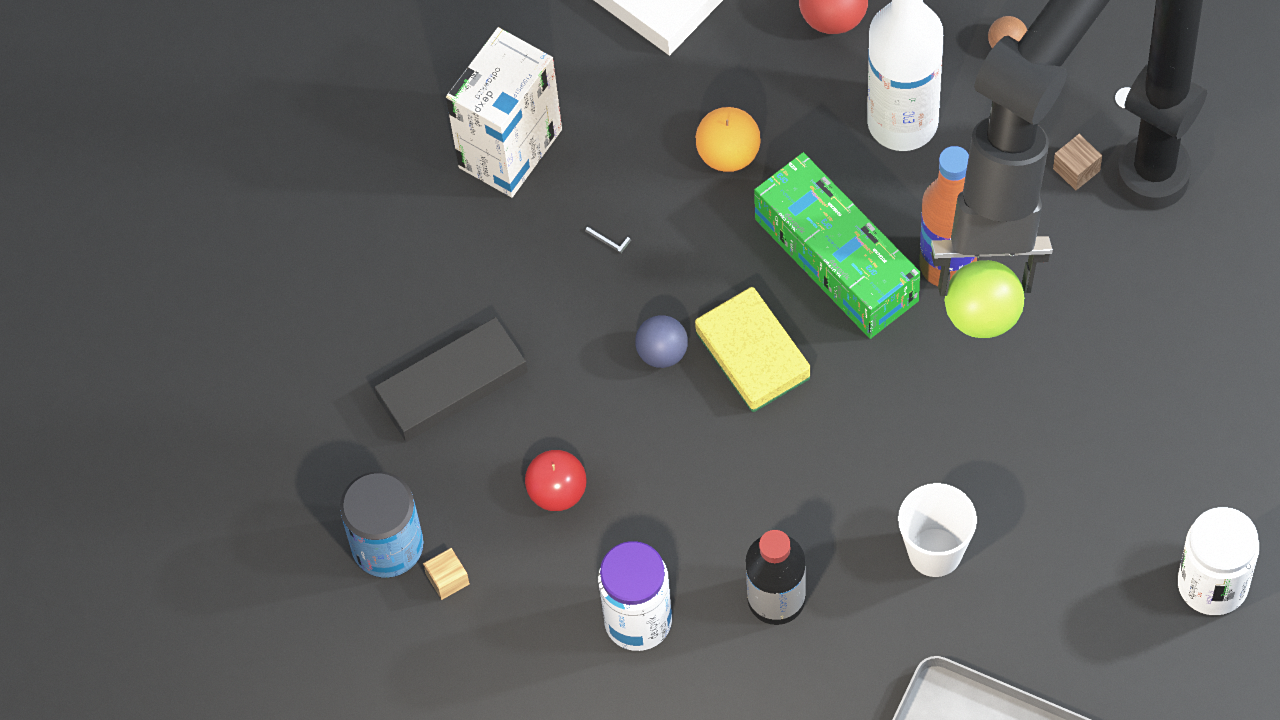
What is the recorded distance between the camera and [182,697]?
3931mm

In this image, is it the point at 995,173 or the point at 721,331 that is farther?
the point at 721,331

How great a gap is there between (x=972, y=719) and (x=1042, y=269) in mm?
507

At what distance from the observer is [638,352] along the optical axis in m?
4.038

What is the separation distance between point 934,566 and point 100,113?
3.426 feet

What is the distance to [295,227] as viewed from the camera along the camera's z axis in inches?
163.39

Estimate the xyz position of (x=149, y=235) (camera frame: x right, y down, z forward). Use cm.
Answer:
(-52.2, -13.3, 415.3)

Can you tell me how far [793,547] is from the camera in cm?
384.5

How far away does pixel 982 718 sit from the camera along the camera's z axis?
152.81 inches

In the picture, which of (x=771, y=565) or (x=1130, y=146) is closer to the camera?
(x=771, y=565)

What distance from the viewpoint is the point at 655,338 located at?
4018 millimetres

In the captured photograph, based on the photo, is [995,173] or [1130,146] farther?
[1130,146]

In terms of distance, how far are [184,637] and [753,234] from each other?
73.3cm

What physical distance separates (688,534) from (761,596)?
14.0cm

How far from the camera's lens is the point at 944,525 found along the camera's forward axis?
3.959m

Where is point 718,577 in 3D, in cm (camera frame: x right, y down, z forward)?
(8.0, 22.1, 396.0)

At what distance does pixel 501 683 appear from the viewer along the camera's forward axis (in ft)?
12.868
